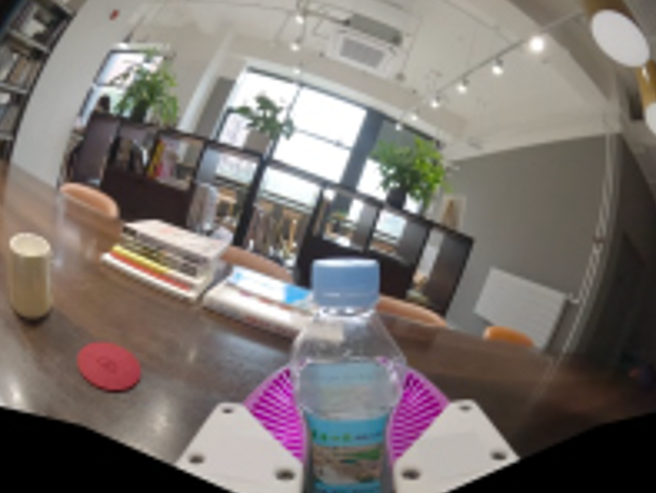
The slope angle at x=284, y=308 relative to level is 2°.
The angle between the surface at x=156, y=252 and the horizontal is 51°.
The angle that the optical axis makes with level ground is 7°.
